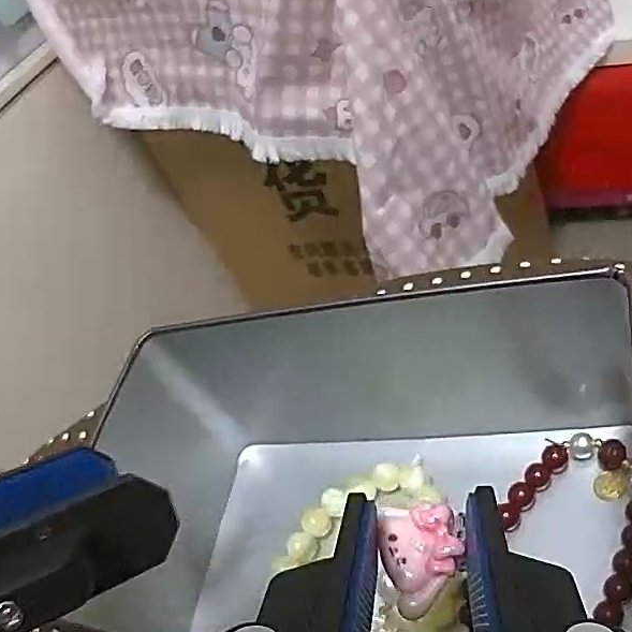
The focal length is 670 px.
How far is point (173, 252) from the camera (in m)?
0.980
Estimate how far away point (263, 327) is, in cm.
18.1
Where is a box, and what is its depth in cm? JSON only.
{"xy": [285, 223], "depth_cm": 95.0}
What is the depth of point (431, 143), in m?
0.671
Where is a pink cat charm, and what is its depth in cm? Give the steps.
Pixel: (423, 547)
Opposite edges: (412, 507), (435, 601)
Size in pixels = sqrt((435 - 412)^2 + (601 - 507)^2) = 97 px
Actual size ≈ 1.9 cm
Depth = focal length * actual size / size in pixels = 670 * 1.9 / 97 = 13.1 cm
